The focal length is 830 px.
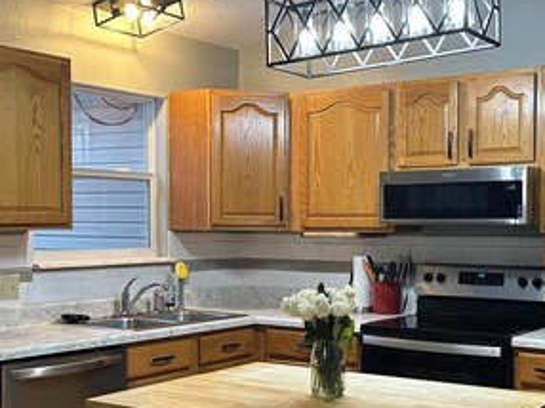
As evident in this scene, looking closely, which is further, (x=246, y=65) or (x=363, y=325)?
(x=246, y=65)

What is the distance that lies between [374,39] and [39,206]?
73.0 inches

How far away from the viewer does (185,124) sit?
466 centimetres

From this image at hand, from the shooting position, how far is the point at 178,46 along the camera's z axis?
15.9 feet

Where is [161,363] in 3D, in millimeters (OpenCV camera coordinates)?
(-492, 712, 3750)

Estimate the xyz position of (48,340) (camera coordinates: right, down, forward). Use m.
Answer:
(-0.89, 0.55, 3.43)

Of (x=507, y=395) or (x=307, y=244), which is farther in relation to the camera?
(x=307, y=244)

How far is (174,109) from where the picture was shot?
4.72 m

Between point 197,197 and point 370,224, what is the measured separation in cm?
97

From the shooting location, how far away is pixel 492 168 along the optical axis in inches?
147

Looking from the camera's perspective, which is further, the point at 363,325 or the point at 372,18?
the point at 363,325

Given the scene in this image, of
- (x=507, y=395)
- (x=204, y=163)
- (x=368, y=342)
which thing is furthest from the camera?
(x=204, y=163)

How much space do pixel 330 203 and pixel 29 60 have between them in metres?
1.64

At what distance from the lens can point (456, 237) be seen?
4.30 meters

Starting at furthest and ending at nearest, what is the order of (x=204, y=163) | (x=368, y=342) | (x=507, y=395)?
1. (x=204, y=163)
2. (x=368, y=342)
3. (x=507, y=395)

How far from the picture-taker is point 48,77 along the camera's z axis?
12.3 ft

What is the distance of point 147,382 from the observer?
3.71m

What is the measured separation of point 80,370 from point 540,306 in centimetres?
215

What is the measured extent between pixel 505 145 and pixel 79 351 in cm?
210

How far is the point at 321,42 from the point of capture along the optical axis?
2583 millimetres

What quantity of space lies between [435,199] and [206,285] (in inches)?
64.1

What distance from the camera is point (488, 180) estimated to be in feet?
12.3

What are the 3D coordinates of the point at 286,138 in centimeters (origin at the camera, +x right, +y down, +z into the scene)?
(8, -35, 457)
